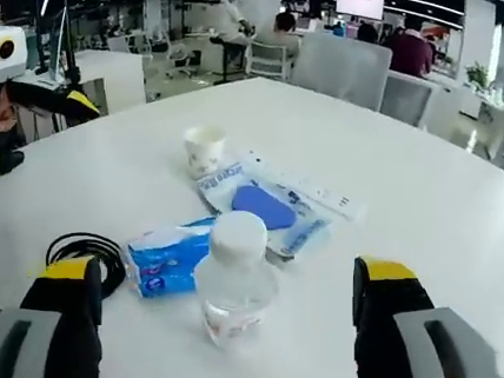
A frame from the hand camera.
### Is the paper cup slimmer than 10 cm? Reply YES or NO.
YES.

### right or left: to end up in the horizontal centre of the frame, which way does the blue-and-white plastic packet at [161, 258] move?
Right.

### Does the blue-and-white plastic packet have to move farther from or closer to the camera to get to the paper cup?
Farther.

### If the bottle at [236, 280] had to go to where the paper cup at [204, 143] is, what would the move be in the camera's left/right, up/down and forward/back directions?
Left by 3.7 cm, then up by 9.5 cm, then forward by 28.7 cm.

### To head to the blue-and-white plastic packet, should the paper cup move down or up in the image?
Down.

